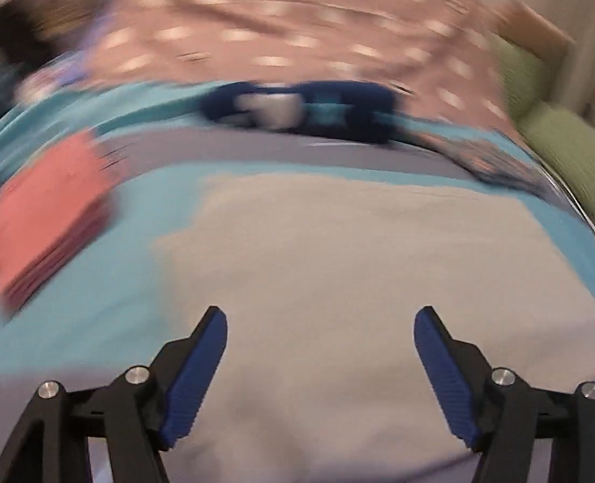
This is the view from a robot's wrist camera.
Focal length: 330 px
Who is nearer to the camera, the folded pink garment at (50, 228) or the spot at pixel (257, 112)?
The folded pink garment at (50, 228).
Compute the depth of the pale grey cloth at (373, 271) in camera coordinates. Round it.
About 27 cm.
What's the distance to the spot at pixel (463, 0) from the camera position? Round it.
About 96 cm.
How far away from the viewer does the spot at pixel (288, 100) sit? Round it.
About 48 cm.
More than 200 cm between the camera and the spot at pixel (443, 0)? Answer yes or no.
No.
